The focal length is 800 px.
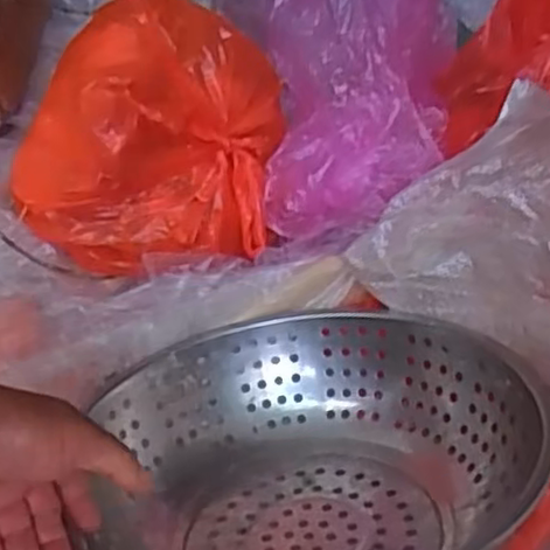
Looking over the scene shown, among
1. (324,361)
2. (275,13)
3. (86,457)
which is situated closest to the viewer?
(86,457)

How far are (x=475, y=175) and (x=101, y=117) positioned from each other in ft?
1.02

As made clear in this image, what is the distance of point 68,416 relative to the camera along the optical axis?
1.376ft

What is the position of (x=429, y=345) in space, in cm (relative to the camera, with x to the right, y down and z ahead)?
(12.2, 5.6, 64.2)

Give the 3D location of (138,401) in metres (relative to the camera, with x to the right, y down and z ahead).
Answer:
(-0.111, 0.102, 0.643)

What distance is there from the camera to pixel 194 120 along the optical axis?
70.7 centimetres

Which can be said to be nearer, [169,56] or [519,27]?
[169,56]

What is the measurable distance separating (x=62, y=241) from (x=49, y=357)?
4.92 inches

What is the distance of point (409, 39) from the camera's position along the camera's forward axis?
77.7cm

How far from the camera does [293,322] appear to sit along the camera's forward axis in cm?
69.3

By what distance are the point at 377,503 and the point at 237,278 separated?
0.22 m

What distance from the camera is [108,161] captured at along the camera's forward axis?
0.67 metres

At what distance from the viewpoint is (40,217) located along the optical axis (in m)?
0.71

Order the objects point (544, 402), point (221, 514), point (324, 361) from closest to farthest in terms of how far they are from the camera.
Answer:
point (544, 402) → point (221, 514) → point (324, 361)

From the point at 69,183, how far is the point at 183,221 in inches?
4.10

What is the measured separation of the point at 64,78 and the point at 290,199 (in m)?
0.23

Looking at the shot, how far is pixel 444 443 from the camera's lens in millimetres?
621

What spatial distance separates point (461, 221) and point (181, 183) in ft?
0.79

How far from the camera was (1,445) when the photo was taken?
38.7 cm

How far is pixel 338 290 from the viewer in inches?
27.80

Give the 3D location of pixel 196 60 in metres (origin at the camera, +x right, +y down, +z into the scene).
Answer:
(-0.071, -0.194, 0.720)

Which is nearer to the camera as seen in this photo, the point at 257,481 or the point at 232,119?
the point at 257,481
